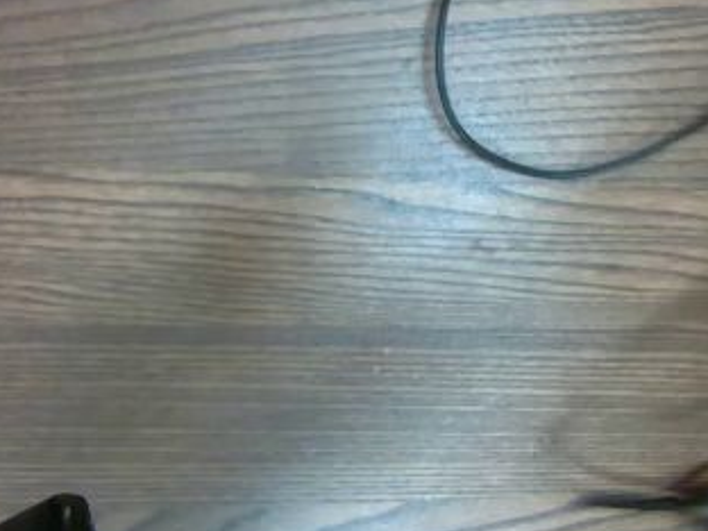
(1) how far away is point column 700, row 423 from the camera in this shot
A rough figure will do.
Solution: 38 cm.
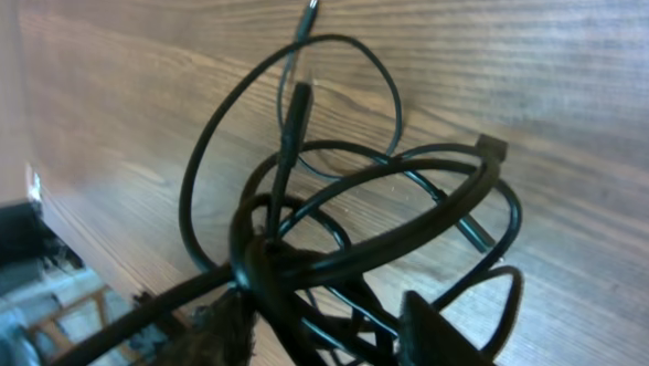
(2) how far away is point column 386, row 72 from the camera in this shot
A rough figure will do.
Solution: 25 cm.
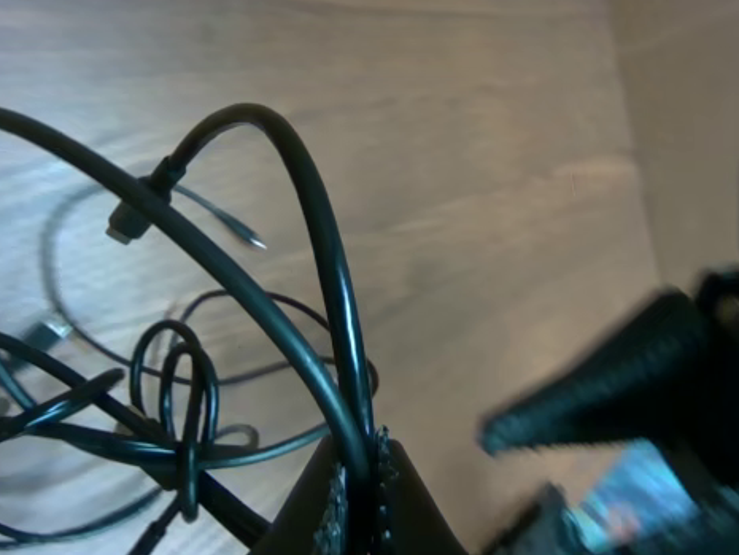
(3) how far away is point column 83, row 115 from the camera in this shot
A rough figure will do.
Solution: 34 cm.
